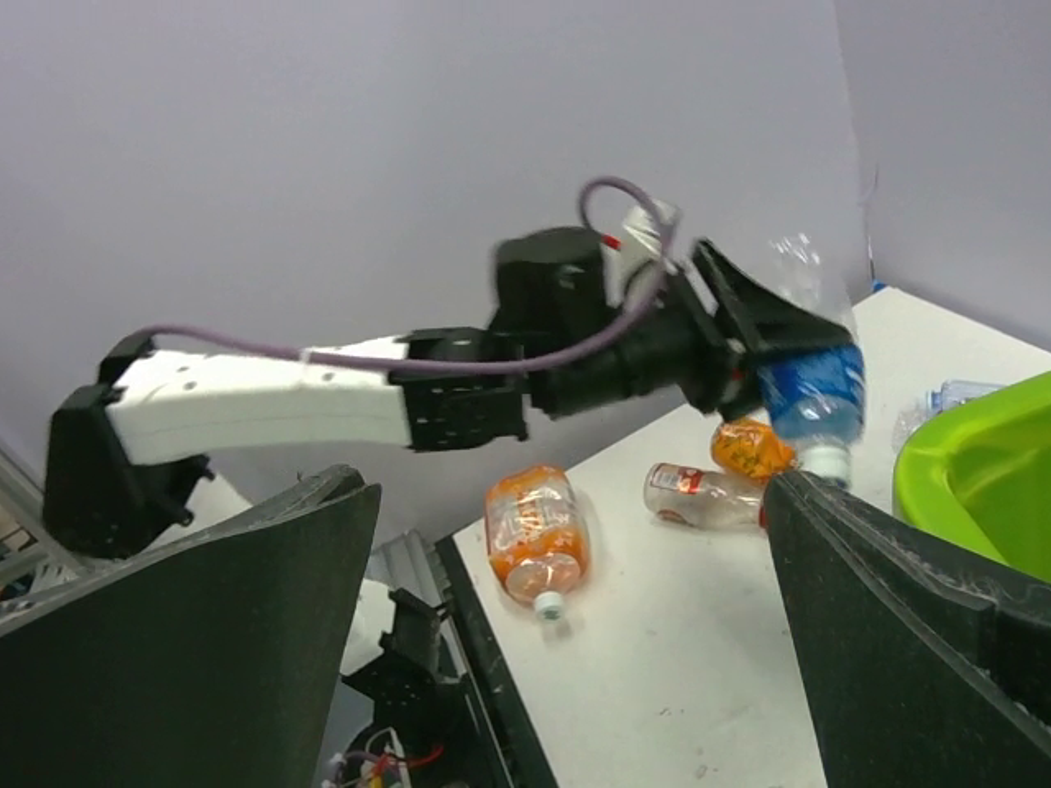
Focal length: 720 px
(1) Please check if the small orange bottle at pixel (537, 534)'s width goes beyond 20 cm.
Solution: No
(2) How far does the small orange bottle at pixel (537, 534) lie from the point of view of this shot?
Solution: 75.7 cm
